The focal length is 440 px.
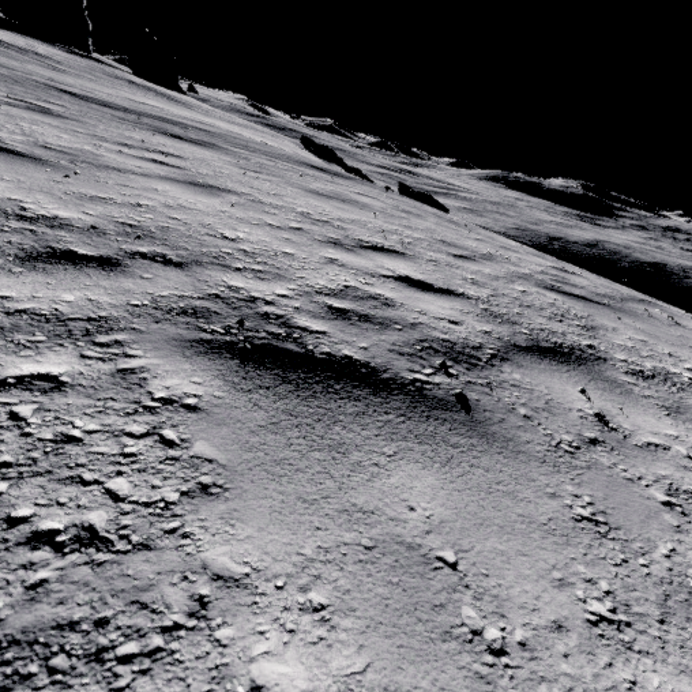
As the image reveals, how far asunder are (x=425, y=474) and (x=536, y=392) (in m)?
1.06

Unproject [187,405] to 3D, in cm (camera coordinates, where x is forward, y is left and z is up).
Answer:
(137, 49, -19)

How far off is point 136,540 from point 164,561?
0.27 feet

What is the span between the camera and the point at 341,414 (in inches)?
59.7

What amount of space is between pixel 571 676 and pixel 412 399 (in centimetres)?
104

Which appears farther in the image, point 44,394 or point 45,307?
point 45,307

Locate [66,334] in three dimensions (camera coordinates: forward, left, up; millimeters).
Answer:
(1585, 969, 33)

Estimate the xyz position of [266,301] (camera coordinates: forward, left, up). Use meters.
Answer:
(2.33, 0.41, 0.22)

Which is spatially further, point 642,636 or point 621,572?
point 621,572

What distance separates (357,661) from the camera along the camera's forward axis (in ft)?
2.54

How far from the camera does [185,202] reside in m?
4.05

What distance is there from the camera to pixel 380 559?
39.2 inches

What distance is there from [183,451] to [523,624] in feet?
3.08

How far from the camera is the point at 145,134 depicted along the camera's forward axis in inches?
327

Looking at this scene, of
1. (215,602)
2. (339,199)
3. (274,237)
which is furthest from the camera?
(339,199)

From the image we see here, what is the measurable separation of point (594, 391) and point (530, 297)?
6.57ft

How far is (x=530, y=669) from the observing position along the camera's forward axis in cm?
82

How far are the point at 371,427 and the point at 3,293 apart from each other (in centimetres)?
148

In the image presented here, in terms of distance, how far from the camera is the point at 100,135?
6.56 metres

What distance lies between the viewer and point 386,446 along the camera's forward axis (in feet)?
4.62

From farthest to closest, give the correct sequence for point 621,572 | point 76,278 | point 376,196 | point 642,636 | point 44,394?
point 376,196
point 76,278
point 44,394
point 621,572
point 642,636

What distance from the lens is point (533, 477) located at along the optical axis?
4.71ft

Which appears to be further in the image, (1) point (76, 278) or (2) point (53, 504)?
(1) point (76, 278)
